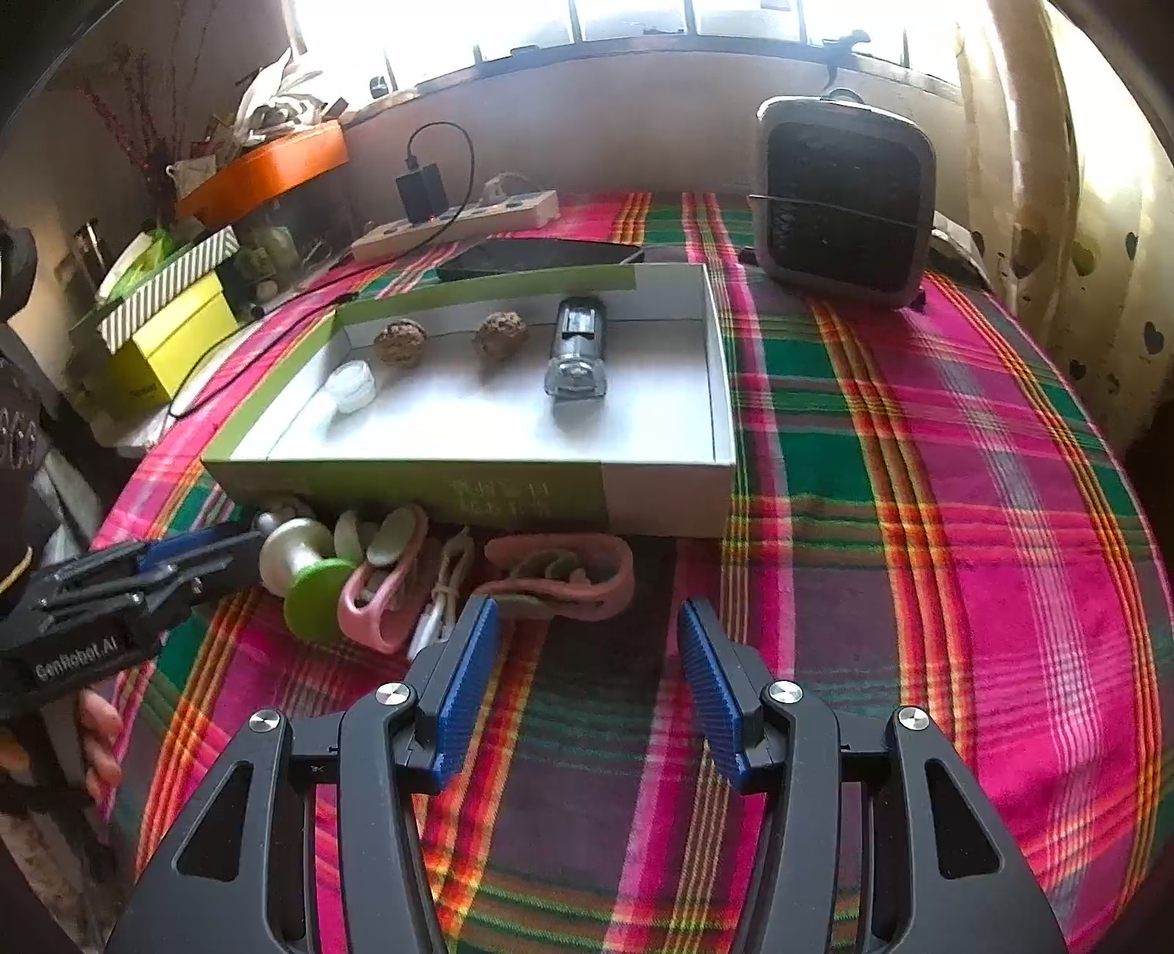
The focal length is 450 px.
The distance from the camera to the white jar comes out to 21.6 cm.
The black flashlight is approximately 2.3 cm in width.
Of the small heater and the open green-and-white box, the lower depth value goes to the open green-and-white box.
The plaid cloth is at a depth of 14.3 cm.
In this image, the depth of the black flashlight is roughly 19.1 cm.
